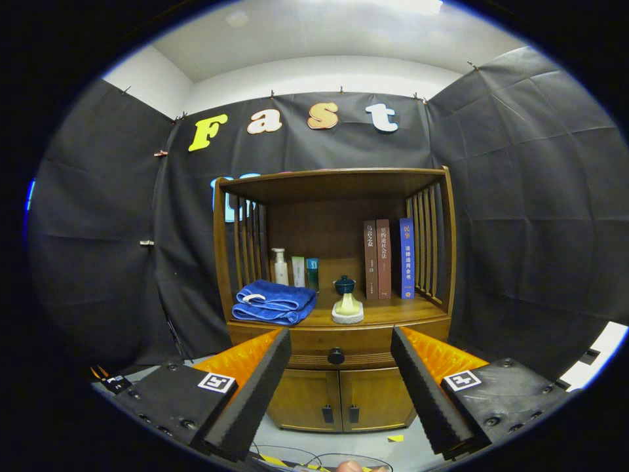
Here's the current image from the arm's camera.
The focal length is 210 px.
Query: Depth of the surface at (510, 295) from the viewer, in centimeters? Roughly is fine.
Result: approx. 59 centimeters
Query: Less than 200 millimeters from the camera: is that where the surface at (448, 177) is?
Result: no
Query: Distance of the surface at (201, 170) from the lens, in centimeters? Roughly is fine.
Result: approx. 120 centimeters
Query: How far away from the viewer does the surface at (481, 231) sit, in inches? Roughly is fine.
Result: approx. 32 inches
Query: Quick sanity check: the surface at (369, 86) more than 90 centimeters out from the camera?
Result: yes
